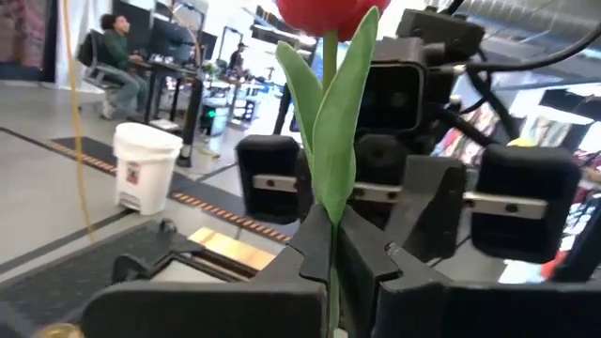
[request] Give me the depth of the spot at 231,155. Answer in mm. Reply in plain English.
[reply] The camera sees the spot at 231,155 at a depth of 4239 mm.
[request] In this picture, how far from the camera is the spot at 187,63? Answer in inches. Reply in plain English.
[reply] Along the camera's viewing axis, the spot at 187,63 is 161.0 in out.
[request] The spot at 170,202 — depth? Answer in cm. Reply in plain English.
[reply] The spot at 170,202 is at a depth of 262.4 cm.
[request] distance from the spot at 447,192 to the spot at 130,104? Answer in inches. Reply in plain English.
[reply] Taking depth into account, the spot at 447,192 and the spot at 130,104 are 190.4 in apart.
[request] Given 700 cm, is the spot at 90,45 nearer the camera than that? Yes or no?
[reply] yes
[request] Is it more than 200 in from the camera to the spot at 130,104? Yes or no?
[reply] no
